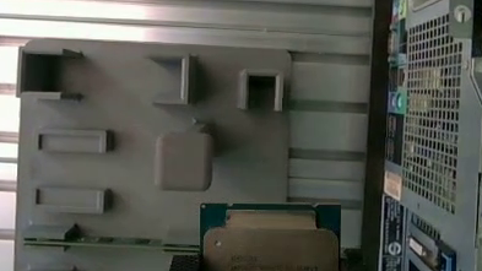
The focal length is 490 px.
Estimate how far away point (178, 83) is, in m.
0.395
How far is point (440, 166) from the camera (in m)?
0.278
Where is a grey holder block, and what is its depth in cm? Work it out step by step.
Position in the image: (260, 87)
Endpoints: (237, 89), (284, 91)
Size in the image = sqrt((284 - 237)**2 + (91 - 89)**2) = 47 px
True size ~ 3.4 cm
Depth = focal length * true size / size in the image = 490 * 3.4 / 47 = 35.4 cm
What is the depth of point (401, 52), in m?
0.356
